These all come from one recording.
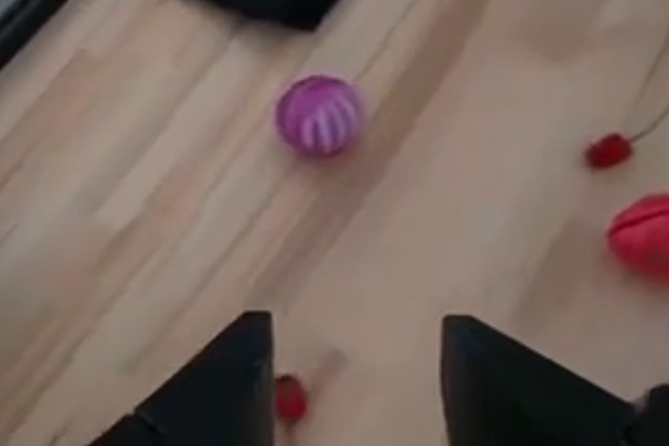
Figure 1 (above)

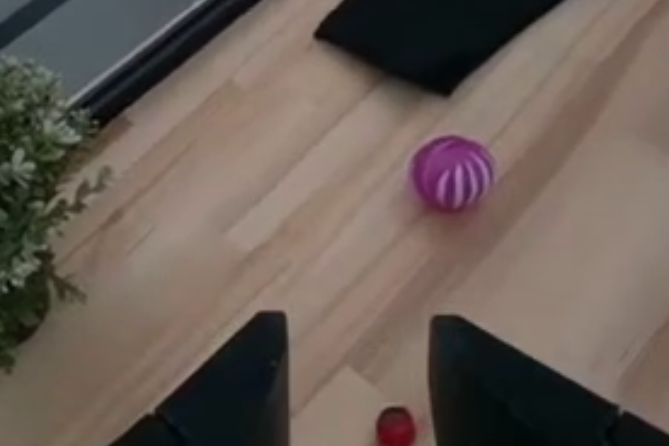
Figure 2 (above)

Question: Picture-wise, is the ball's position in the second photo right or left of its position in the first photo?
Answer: right

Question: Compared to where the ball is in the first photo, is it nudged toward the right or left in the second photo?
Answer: right

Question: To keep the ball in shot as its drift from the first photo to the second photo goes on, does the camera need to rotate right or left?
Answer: right

